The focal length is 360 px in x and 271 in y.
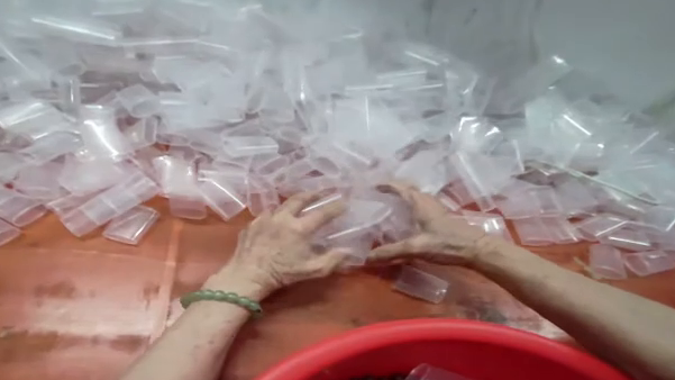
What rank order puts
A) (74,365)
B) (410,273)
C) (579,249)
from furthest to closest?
(579,249) → (410,273) → (74,365)

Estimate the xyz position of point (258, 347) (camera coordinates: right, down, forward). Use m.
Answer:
(-0.067, 0.178, 0.274)

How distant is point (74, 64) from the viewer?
1.352 feet

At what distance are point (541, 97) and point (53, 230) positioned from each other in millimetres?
615

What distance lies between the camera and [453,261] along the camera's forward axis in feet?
1.033

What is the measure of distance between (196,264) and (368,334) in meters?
0.211

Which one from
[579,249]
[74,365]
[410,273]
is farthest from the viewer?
[579,249]

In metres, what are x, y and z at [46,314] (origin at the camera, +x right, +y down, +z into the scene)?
(-0.246, 0.132, 0.249)

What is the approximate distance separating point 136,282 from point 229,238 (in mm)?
109

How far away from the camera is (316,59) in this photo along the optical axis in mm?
489

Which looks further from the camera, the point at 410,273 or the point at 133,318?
the point at 410,273

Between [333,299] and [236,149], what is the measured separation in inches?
9.54

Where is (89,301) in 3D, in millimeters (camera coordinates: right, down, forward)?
(-218, 123, 270)

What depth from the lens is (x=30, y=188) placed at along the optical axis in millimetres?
333

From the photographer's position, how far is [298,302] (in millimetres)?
324

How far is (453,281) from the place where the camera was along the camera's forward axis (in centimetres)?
40.0

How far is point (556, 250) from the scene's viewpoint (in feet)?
1.583

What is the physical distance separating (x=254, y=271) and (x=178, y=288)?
92 mm

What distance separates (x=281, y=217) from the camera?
1.043ft

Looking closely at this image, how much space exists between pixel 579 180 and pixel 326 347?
0.483 meters

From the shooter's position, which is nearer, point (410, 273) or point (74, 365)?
point (74, 365)

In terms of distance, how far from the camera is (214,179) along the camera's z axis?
1.333 feet
